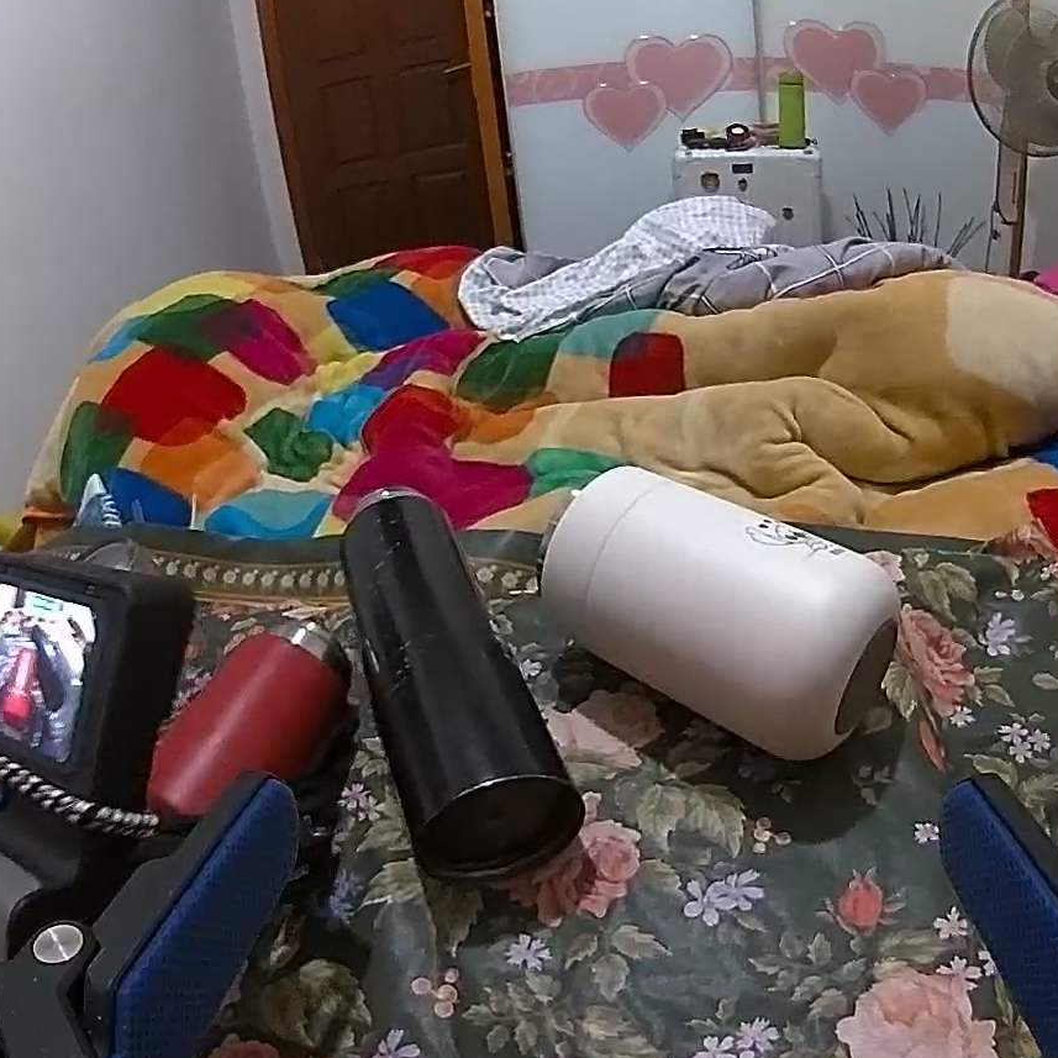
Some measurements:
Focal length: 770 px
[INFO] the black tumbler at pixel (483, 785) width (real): 6 centimetres
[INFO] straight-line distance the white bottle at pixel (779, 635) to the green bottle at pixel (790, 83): 173 centimetres
